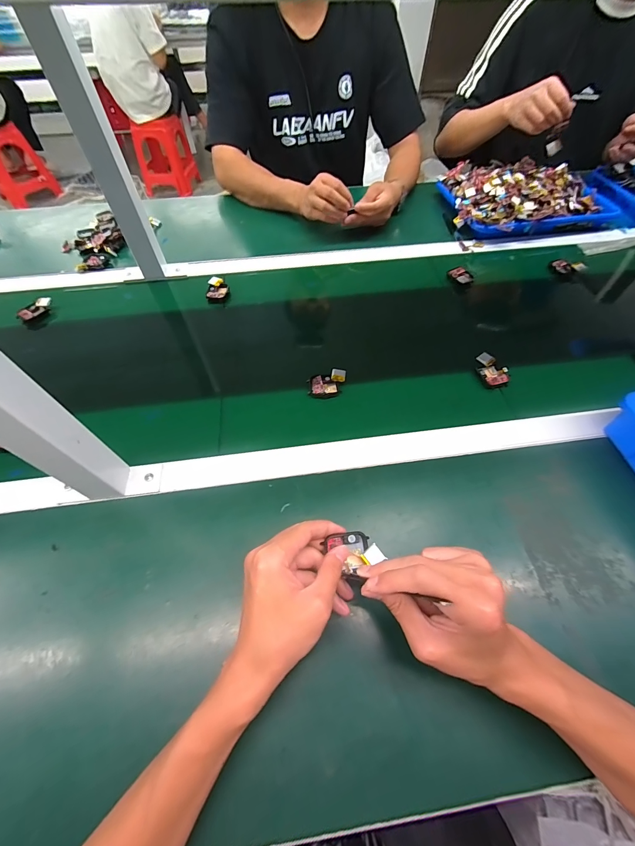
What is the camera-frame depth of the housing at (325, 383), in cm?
48.3
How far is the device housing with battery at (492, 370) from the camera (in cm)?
49.8
